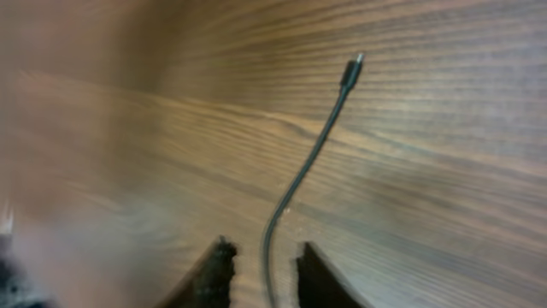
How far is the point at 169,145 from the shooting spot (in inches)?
13.01

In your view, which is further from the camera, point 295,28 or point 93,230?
point 93,230

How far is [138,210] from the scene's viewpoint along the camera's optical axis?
1.204 feet

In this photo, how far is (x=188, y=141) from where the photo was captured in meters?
0.314

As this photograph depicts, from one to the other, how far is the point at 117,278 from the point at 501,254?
448 mm

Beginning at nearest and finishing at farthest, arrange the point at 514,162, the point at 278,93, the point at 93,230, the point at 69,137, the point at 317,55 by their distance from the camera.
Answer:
the point at 514,162 < the point at 317,55 < the point at 278,93 < the point at 93,230 < the point at 69,137

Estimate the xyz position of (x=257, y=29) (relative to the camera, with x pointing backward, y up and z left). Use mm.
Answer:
(-261, 116, 13)

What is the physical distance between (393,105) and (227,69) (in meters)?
0.163

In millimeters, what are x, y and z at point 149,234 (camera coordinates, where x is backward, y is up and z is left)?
(-357, -106, 158)

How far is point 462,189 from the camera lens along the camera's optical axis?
182 millimetres

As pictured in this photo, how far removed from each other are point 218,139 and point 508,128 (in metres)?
0.235

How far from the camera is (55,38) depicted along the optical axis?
481 millimetres

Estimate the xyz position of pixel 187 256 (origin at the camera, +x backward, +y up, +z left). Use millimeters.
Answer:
(-320, -120, 97)

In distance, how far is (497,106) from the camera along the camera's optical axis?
0.563 feet

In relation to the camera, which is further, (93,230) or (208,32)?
(93,230)

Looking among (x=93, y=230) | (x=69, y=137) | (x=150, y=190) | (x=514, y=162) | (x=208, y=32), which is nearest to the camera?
(x=514, y=162)

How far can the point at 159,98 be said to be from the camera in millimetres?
338

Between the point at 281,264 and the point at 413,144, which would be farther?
the point at 281,264

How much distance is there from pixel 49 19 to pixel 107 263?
0.440 meters

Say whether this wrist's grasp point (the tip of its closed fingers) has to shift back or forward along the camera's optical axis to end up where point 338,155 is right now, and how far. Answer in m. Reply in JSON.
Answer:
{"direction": "forward", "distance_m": 0.130}

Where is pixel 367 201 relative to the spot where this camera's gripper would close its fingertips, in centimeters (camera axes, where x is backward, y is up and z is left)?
(-11.9, -0.3, -7.4)

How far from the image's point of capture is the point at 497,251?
17.4 centimetres

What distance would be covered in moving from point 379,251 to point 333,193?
54mm

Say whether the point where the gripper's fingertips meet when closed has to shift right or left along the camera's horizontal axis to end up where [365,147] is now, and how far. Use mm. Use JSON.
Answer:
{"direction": "right", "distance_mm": 73}

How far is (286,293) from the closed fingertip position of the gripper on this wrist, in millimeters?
185

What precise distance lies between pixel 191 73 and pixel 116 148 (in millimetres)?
173

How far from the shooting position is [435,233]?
19.1 cm
